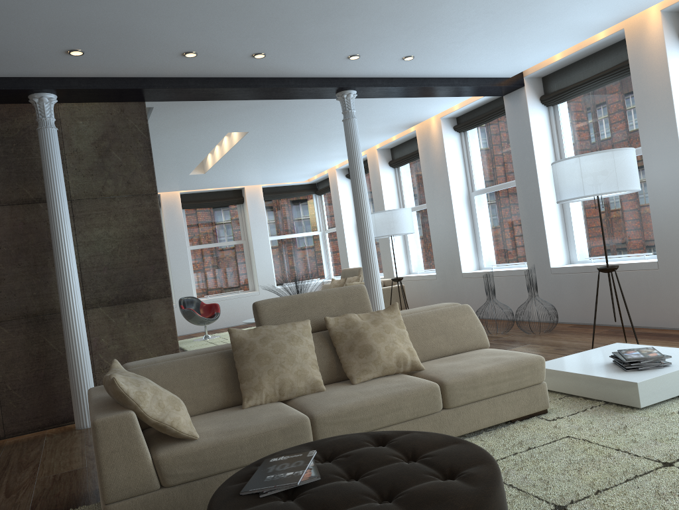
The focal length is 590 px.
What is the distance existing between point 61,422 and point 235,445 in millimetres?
3200

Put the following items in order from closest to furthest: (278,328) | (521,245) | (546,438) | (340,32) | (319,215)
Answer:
(546,438)
(278,328)
(340,32)
(521,245)
(319,215)

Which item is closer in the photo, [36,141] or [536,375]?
[536,375]

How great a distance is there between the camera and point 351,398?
3.16m

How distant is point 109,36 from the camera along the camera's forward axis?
14.3ft

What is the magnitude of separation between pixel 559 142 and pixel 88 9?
18.0 ft

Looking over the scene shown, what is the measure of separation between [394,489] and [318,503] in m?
0.26

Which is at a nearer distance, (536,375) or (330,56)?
(536,375)

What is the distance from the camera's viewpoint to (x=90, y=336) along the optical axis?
538 centimetres

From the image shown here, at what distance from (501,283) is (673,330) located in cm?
251

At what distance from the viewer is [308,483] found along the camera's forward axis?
2093 millimetres

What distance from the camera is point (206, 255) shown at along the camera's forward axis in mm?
12946

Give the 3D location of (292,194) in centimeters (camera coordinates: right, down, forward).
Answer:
(-110, -141, 1370)

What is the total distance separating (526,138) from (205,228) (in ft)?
25.8

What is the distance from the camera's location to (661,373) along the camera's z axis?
139 inches

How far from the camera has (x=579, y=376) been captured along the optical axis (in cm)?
380

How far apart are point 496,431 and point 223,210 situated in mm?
10596

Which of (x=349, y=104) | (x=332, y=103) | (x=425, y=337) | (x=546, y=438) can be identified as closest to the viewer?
(x=546, y=438)

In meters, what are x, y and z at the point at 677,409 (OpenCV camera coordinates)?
(1.93, 0.88, 3.36)

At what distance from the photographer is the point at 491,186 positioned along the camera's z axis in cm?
846

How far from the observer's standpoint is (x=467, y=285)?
8662 mm

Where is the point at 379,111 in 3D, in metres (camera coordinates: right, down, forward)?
(0.53, -1.90, 7.79)
